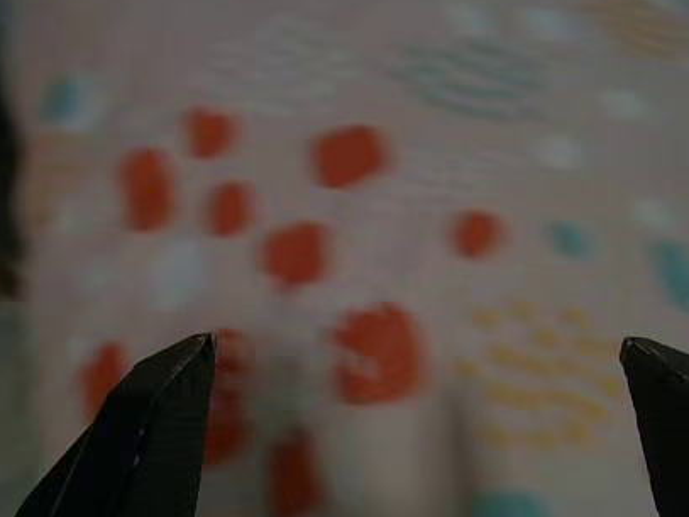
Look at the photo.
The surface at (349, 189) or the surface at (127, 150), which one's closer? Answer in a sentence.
Between the surface at (349, 189) and the surface at (127, 150), the nearer to the camera turns out to be the surface at (349, 189).

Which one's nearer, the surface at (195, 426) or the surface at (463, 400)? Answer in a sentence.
Of the surface at (195, 426) and the surface at (463, 400), the camera is closer to the surface at (195, 426).

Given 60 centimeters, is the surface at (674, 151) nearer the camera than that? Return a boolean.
true

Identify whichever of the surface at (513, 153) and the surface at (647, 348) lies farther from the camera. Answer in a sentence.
In terms of distance to the camera, between the surface at (513, 153) and the surface at (647, 348) the larger belongs to the surface at (513, 153).

